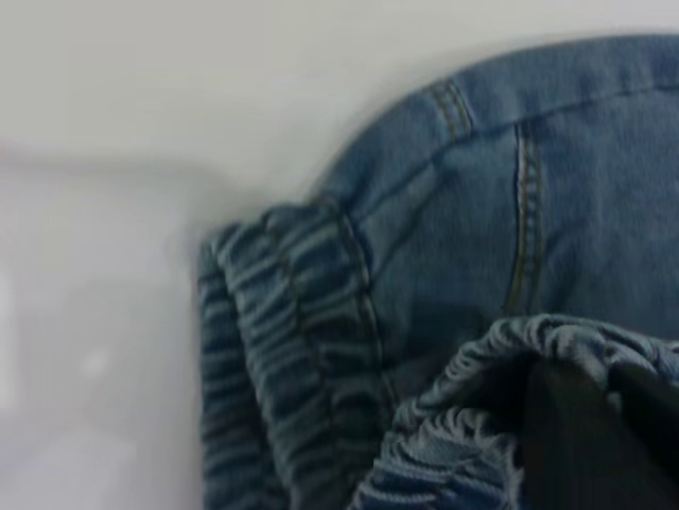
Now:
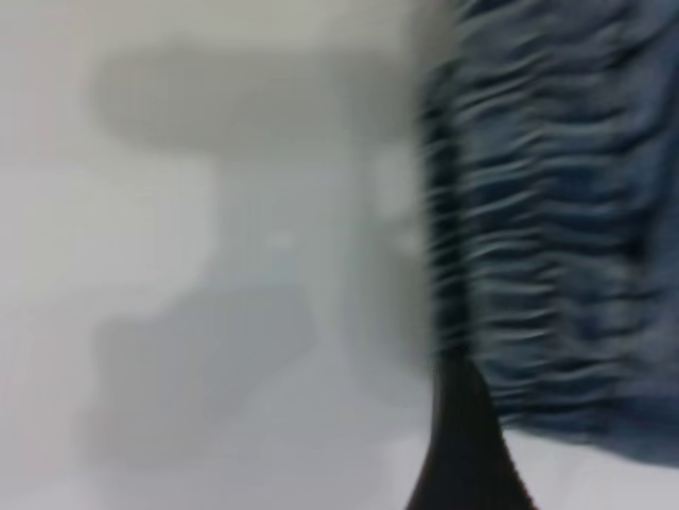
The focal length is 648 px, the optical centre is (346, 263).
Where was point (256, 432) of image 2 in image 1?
out of view
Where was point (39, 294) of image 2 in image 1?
out of view
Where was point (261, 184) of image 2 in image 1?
[25, 229]
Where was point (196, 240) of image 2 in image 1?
out of view
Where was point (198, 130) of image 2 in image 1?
out of view
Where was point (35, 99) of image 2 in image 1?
out of view
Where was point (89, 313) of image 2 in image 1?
out of view
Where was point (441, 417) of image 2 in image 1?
on the gripper
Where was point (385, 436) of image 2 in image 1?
out of view
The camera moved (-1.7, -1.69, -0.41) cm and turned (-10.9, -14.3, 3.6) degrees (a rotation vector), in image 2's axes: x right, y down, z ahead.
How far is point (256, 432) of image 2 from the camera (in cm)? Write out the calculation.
Same point in image 1: out of view, so can't triangulate
Depth ≈ 20.2 cm
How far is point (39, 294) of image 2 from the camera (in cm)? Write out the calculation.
Same point in image 1: out of view, so can't triangulate
Depth ≈ 18.7 cm
